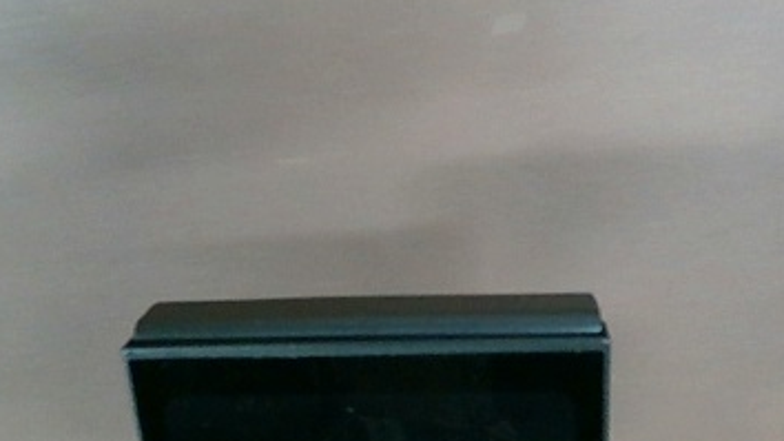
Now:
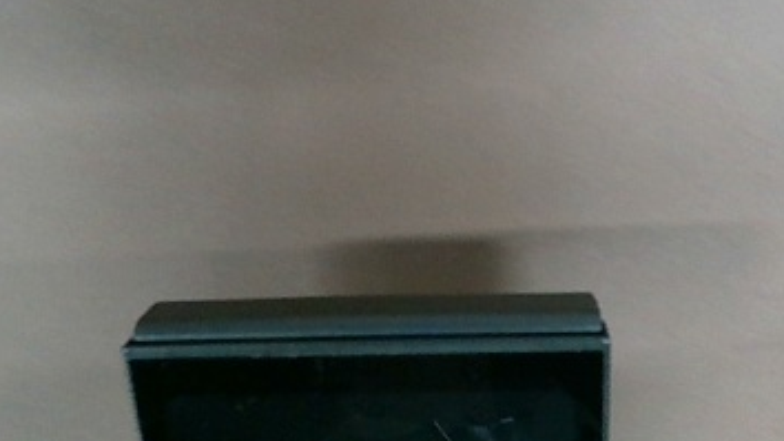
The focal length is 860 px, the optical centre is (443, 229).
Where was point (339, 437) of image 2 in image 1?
moved
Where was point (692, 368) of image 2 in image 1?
out of view
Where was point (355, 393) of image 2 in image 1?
moved
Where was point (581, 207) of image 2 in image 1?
out of view
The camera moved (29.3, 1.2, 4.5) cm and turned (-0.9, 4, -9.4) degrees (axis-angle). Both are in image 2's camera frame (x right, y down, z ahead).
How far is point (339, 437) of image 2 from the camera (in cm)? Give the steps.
Same point in image 1: it moved, so can't triangulate
Estimated depth ~ 12.6 cm
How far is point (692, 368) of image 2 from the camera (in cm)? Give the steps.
Same point in image 1: out of view, so can't triangulate
Estimated depth ~ 17.5 cm
